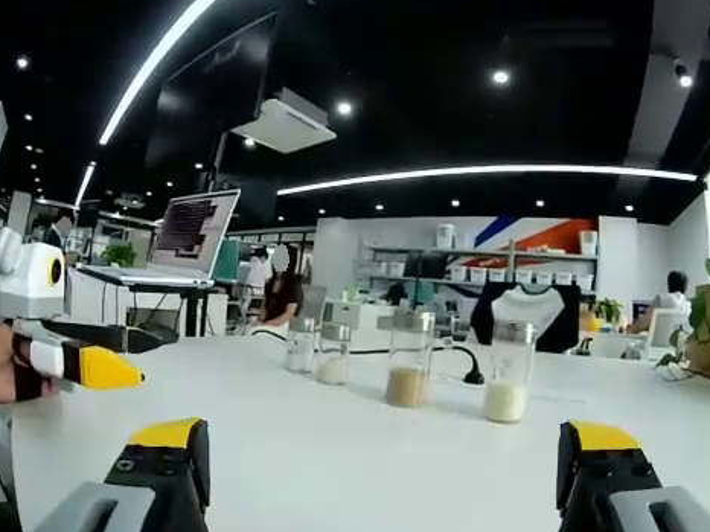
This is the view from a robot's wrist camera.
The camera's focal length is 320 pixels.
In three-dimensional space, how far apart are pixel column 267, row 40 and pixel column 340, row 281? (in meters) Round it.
5.17
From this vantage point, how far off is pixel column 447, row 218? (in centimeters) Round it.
558
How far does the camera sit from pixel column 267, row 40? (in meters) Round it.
0.63
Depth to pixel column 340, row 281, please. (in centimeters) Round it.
573
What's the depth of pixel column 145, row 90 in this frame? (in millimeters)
2829
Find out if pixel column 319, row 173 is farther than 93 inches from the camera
Yes
